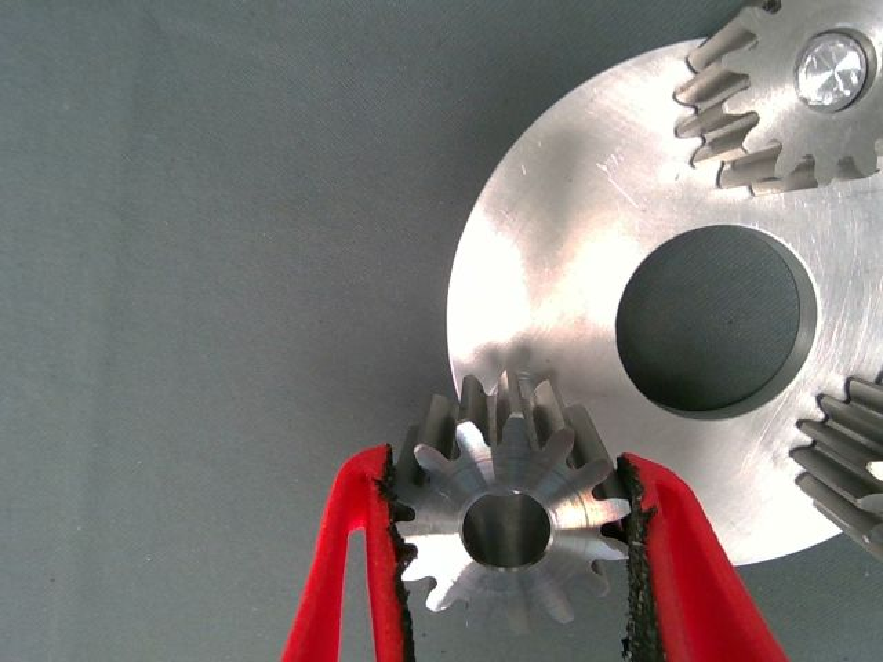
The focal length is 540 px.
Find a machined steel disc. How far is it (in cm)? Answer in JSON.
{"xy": [596, 186], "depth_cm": 12.8}
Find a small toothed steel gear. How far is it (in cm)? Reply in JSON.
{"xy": [507, 482], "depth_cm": 8.6}
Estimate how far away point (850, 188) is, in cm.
12.5
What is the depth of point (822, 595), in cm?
15.3
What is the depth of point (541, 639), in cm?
16.1
